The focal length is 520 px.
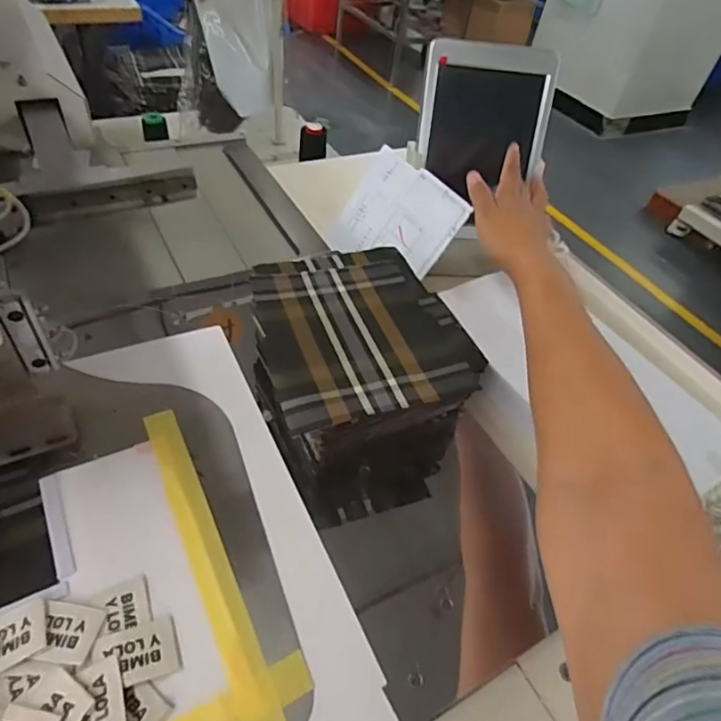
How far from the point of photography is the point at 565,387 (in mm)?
372

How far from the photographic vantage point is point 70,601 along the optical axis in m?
0.34

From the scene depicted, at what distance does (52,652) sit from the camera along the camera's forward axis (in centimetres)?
31.5

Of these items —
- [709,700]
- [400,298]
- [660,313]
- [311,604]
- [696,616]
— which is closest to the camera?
[709,700]

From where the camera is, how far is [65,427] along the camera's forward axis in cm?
42.0

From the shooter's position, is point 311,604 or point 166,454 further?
point 166,454

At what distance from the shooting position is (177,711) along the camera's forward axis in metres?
0.31

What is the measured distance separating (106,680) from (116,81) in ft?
5.46

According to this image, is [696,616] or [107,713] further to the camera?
[107,713]

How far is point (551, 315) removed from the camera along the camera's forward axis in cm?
41.8

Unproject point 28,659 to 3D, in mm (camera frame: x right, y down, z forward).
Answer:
(-199, 178, 313)

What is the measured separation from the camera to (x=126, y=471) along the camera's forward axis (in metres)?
0.41

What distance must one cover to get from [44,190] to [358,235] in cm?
34.3

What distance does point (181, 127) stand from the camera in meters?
0.95

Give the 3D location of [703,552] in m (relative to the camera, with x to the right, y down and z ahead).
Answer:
(0.174, 0.097, 0.265)

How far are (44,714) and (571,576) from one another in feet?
1.00

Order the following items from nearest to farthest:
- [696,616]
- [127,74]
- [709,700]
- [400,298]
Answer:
[709,700], [696,616], [400,298], [127,74]

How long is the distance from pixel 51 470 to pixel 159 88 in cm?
141.6

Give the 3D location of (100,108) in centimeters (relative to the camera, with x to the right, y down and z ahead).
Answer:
(-97.5, -94.5, 196.0)

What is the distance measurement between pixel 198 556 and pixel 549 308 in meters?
0.33

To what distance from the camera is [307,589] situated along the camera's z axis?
0.37m

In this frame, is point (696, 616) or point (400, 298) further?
point (400, 298)

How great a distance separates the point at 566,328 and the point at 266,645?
1.024 feet
